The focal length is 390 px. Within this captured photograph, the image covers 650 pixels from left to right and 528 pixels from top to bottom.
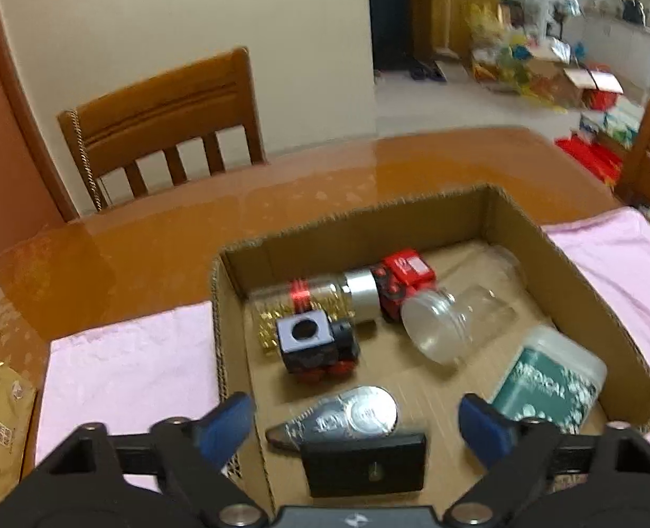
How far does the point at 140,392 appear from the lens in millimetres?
294

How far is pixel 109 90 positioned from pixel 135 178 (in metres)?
1.331

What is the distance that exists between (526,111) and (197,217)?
2800mm

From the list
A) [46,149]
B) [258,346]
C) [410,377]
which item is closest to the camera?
[410,377]

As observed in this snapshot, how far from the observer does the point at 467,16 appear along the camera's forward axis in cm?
296.3

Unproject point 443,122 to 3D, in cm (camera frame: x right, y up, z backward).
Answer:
(73.8, 92.2, -234.0)

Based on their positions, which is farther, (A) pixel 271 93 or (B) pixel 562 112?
(B) pixel 562 112

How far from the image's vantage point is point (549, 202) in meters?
0.422

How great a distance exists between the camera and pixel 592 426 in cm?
21.0

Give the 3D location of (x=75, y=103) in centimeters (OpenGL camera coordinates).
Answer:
(-127.2, 84.5, -158.5)

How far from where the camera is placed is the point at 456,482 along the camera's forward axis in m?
0.206

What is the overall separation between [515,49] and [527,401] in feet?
11.546

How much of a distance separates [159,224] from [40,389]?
0.818 feet

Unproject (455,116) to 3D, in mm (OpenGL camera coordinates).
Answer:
(855, 1016, -2419)

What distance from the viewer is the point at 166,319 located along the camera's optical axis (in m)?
0.350

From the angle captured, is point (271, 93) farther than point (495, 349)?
Yes

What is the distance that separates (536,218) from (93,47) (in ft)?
6.491

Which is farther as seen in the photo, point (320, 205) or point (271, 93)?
point (271, 93)

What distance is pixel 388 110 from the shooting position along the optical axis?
2540 millimetres

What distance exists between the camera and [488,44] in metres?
2.982

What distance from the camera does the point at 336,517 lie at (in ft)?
0.184

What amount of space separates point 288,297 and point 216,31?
1.793 meters

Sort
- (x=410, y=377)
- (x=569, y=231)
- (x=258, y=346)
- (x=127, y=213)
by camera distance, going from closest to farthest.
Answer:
(x=410, y=377) < (x=258, y=346) < (x=569, y=231) < (x=127, y=213)
